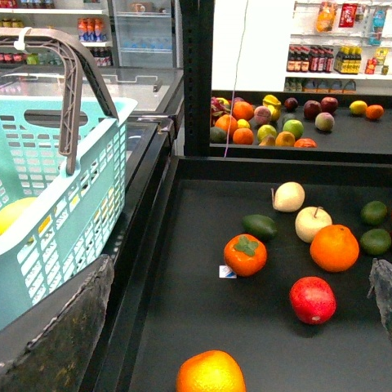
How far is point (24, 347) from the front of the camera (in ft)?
0.210

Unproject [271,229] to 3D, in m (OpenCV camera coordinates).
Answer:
(0.170, 0.075, 0.732)

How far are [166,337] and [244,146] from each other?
2.265 feet

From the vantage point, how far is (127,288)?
53.1 centimetres

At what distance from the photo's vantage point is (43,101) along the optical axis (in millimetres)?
529

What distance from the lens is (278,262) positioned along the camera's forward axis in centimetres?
69.4

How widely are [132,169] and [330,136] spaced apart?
0.984m

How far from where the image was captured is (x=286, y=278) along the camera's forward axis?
0.656 m

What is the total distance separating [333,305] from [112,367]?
366 mm

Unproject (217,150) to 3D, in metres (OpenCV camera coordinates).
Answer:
(0.072, -0.149, 1.072)

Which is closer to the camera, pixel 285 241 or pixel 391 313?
pixel 391 313

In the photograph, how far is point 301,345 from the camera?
1.731 feet

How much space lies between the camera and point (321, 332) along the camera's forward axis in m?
0.547

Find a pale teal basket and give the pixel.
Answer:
(29, 197)

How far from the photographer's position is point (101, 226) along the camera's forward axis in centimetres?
46.3

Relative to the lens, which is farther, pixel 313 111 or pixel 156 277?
pixel 313 111

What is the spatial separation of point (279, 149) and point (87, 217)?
0.786 metres

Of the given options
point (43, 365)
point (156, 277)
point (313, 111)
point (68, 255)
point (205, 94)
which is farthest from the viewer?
point (313, 111)
